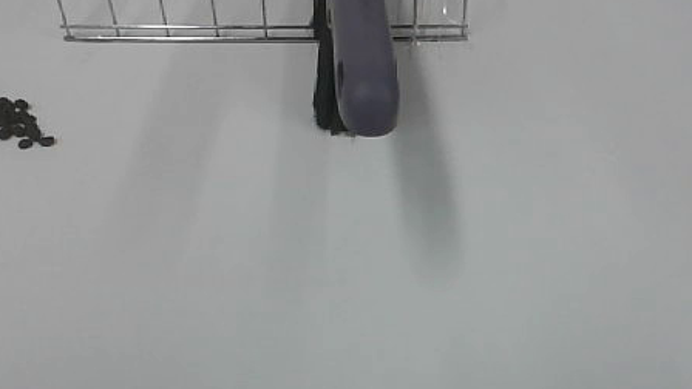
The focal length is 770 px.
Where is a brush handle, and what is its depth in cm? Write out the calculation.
Location: (368, 94)
Edges: (332, 35), (389, 28)
Apparent size = √((389 - 332)² + (35 - 28)²) = 57 px
Actual size ≈ 2.7 cm
Distance from the camera = focal length · actual size / apparent size = 770 · 2.7 / 57 = 36.5 cm
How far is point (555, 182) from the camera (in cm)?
48.5
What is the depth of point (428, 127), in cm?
51.9
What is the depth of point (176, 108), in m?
0.532
